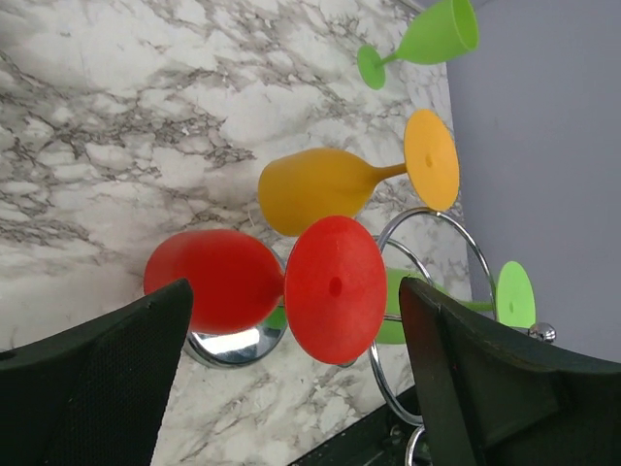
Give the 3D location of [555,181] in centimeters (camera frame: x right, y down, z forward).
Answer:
(48.1, -11.4, 75.1)

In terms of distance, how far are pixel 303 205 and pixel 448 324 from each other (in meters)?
0.24

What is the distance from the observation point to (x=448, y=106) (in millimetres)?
839

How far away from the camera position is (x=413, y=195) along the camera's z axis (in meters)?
0.71

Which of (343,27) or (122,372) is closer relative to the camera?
(122,372)

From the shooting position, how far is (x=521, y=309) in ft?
1.04

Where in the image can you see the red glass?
(335, 288)

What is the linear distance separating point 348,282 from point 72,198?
0.859ft

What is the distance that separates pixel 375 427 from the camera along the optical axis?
0.58 m

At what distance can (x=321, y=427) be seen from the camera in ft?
1.64

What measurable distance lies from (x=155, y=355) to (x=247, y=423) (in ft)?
1.18

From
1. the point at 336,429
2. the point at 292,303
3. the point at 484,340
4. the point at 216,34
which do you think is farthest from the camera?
the point at 336,429

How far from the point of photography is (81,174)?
1.079ft

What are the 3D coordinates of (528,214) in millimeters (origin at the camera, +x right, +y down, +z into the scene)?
(449, -50, 791)

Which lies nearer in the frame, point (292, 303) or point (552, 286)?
point (292, 303)

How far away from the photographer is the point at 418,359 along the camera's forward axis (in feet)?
0.41

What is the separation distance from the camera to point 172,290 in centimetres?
12.7

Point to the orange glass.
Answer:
[320, 189]

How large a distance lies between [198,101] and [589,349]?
820 millimetres
